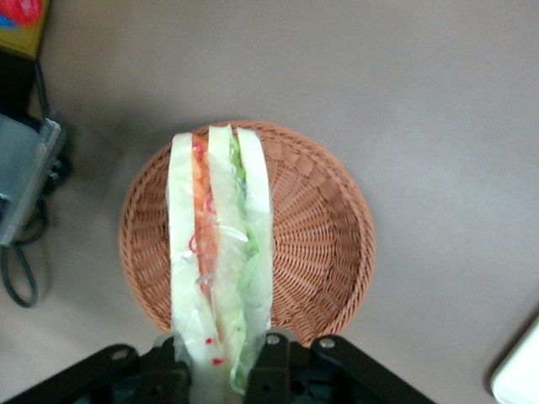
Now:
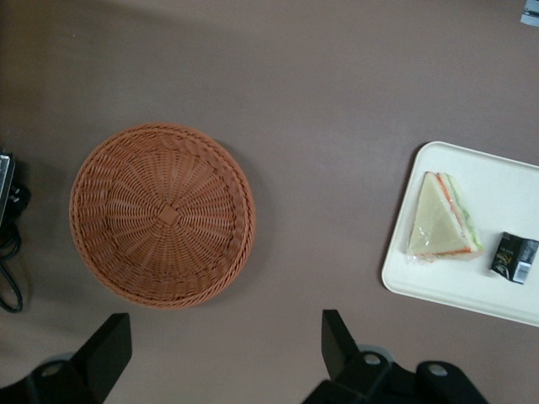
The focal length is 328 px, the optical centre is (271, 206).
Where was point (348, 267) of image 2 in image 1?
[451, 357]
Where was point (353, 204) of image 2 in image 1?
[485, 284]
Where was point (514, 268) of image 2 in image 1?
out of view
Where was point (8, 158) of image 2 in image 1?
[58, 128]
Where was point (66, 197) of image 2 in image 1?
[118, 183]
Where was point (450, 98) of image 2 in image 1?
out of view
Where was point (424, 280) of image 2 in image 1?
out of view
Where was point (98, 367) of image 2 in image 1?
on the gripper
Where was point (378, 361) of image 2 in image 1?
on the gripper
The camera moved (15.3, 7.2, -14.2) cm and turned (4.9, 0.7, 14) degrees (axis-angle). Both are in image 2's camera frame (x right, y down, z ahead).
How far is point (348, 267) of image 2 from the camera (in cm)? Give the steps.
In image 1: (451, 357)
Lens distortion: small
With the camera's turn undone = (451, 357) rotated by (-4.9, -0.7, -14) degrees = (488, 341)
Parallax in x = 488 - 348 = 140 px
Pixels from centre = 488 - 271 = 217 px
Depth = (focal length * move right - pixels from centre * move ahead) / parallax = (328 * 15.3 - 217 * (-14.2)) / 140 = (5018.4 - (-3081.4)) / 140 = 8099.8 / 140 = 57.9 cm
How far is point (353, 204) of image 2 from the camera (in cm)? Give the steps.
In image 1: (485, 284)
Lens distortion: small
With the camera's turn undone = (485, 284) rotated by (-4.9, -0.7, -14) degrees = (499, 258)
Parallax in x = 499 - 353 = 146 px
Pixels from centre = 499 - 271 = 228 px
Depth = (focal length * move right - pixels from centre * move ahead) / parallax = (328 * 15.3 - 228 * (-14.2)) / 146 = (5018.4 - (-3237.6)) / 146 = 8256 / 146 = 56.5 cm
